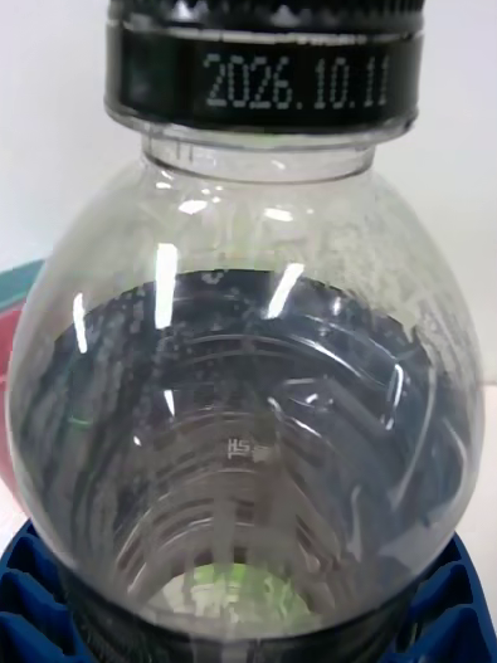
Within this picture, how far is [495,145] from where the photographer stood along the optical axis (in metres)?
0.41

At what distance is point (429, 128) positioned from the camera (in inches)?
16.61

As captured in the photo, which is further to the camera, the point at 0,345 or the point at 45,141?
the point at 45,141

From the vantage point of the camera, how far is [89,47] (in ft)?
1.57

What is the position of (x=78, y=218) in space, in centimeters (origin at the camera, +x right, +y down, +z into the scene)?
(-20.8, -13.9, 59.4)

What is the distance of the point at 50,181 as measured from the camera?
58.1cm

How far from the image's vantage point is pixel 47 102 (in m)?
0.53

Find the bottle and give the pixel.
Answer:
(247,410)

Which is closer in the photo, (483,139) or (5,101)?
(483,139)

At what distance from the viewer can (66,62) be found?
493 mm

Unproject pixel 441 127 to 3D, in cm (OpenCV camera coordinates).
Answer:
(16.3, -17.3, 41.8)

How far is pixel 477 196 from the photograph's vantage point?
0.44 metres

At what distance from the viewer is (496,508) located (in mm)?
406

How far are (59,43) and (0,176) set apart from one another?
195 millimetres

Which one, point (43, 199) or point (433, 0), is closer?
point (433, 0)

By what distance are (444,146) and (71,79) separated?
1.244 feet

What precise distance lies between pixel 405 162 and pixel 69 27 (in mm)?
356

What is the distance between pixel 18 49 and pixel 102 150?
13.4cm
